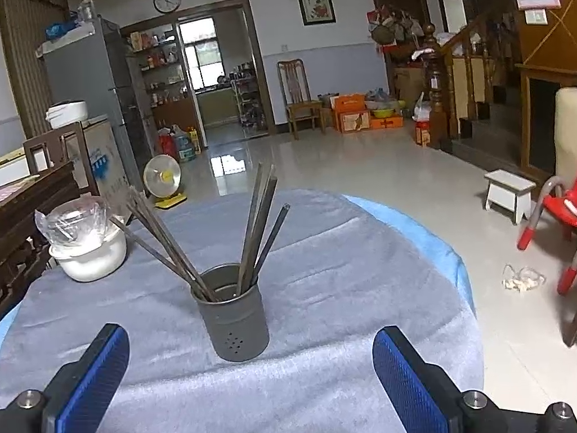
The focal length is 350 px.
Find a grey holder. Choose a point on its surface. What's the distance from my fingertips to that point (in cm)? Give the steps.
Where the fingertips would meet: pixel (247, 326), depth: about 12.9 cm
Grey holder: pixel (236, 320), depth: about 37.9 cm
Forward = object depth - fingertip depth = 37.9 - 12.9 = 25.0 cm
Right of the fingertips: about -1.1 cm
Down from the fingertips: about 6.3 cm
Distance = sqrt(forward^2 + right^2 + down^2) = sqrt(25.0^2 + (-1.1)^2 + 6.3^2) = 25.8 cm
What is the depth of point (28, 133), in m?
2.235
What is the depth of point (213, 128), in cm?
490.1
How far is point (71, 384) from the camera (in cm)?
7.5
